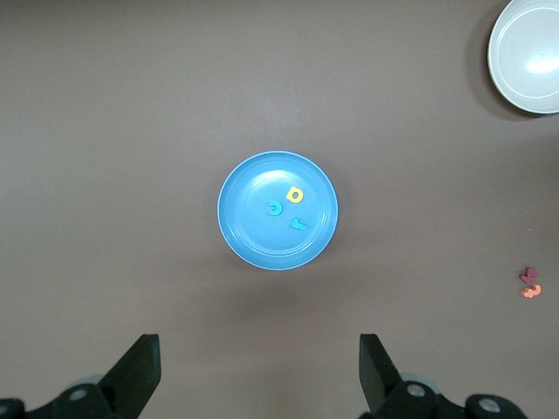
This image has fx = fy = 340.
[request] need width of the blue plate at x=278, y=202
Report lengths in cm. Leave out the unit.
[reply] 19.7
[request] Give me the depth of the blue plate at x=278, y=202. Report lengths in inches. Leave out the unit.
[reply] 22.4
